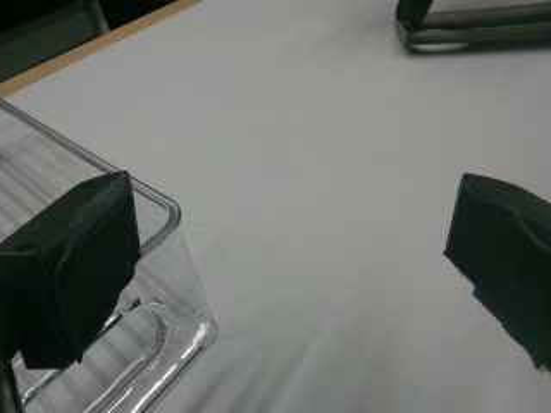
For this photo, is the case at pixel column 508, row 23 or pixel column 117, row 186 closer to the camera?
Pixel column 117, row 186
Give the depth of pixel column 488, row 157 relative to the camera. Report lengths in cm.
23.4 cm
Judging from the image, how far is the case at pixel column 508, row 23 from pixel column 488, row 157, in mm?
189 mm
